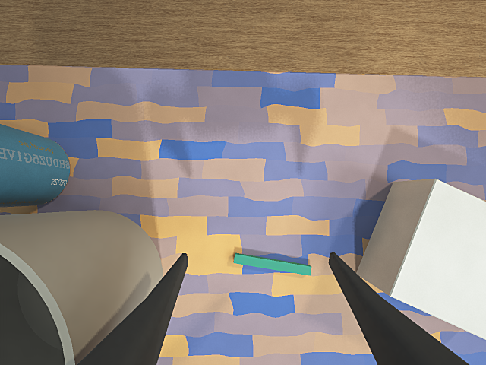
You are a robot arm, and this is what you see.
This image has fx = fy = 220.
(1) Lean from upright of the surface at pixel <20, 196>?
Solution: approx. 0 degrees
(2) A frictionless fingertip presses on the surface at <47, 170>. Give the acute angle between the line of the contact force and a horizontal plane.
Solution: approx. 0 degrees
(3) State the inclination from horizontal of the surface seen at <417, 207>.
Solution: approx. 90 degrees
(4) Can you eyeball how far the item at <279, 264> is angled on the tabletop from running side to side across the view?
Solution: approx. 10 degrees
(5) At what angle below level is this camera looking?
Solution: approx. 86 degrees
